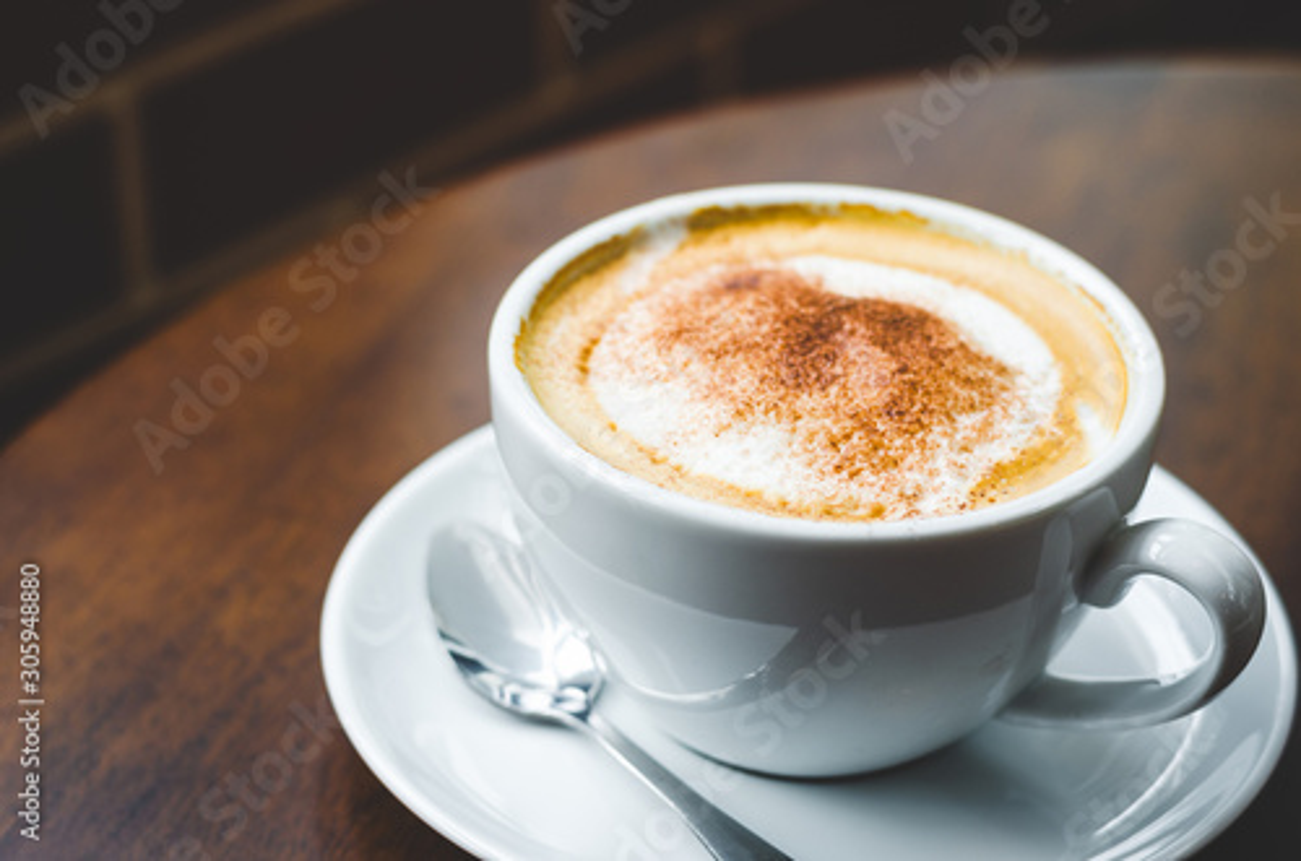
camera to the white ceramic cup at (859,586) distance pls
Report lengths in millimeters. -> 284 millimeters
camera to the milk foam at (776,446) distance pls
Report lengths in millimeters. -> 304 millimeters
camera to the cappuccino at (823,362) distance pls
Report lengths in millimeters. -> 319 millimeters
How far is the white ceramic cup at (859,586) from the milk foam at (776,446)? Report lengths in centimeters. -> 2.9 centimeters
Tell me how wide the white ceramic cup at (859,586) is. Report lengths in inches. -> 4.1 inches
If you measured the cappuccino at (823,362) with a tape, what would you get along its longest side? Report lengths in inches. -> 3.7 inches
